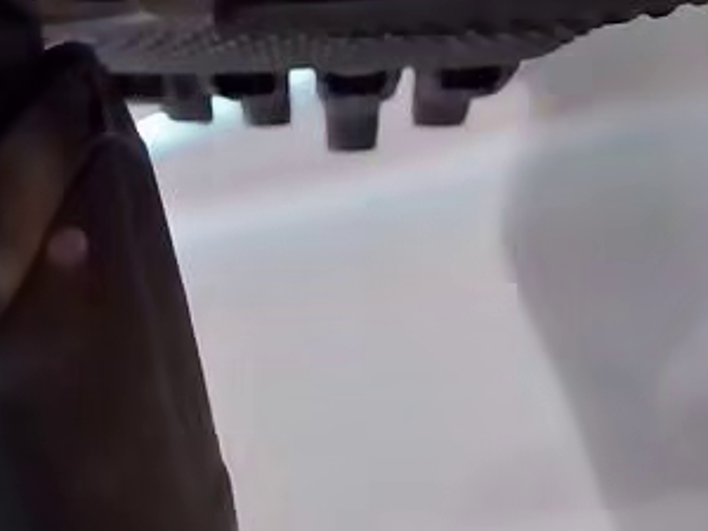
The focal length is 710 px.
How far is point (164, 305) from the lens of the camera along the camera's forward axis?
0.07 meters

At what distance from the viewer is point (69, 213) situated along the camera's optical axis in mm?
61

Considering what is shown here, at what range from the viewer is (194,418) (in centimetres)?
8.0

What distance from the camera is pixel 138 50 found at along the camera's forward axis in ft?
0.26

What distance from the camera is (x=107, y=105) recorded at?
67mm

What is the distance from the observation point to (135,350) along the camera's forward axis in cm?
6.9

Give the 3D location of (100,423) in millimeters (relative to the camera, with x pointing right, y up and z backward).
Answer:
(-23, -14, -64)

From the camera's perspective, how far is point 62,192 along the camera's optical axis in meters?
0.06

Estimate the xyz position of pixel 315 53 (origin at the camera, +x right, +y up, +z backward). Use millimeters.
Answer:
(-4, 25, -84)

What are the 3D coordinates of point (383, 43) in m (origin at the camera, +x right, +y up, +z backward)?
(0.003, 0.025, -0.082)

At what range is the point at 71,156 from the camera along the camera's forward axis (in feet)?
0.20

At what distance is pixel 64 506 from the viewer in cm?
6.2
